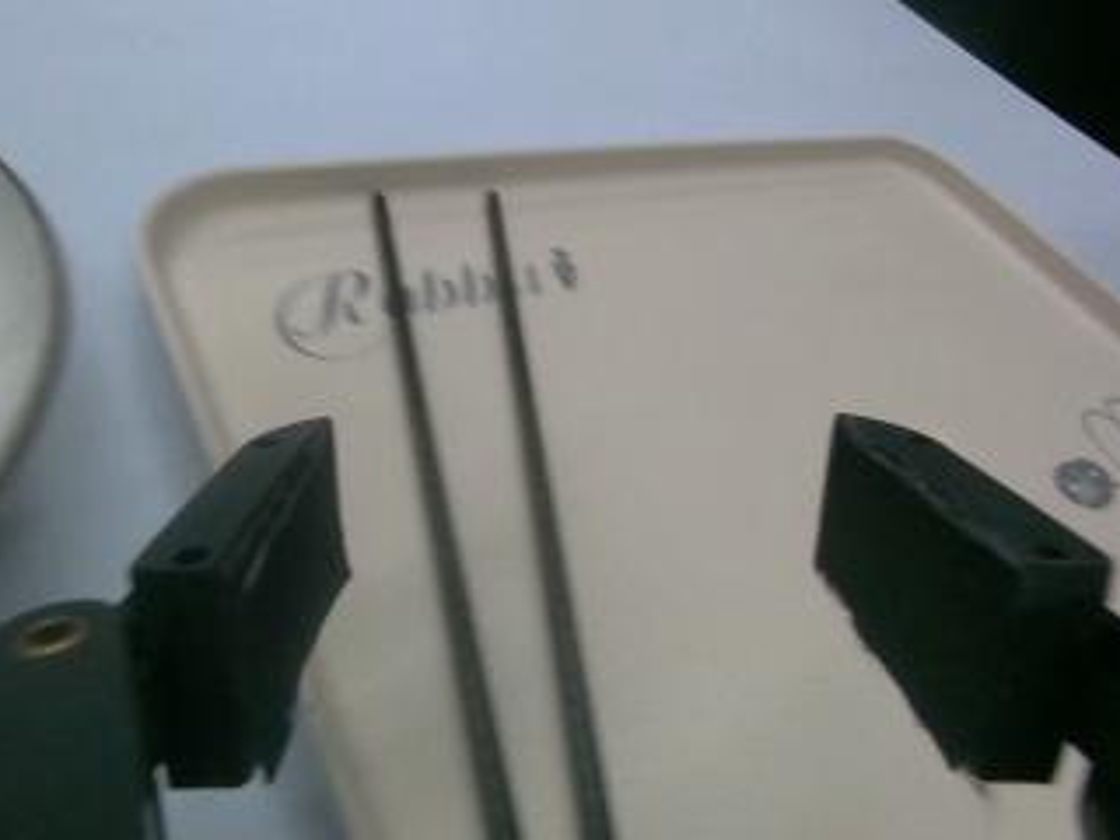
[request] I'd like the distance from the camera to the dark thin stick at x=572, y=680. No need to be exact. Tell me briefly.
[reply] Maybe 0.16 m.
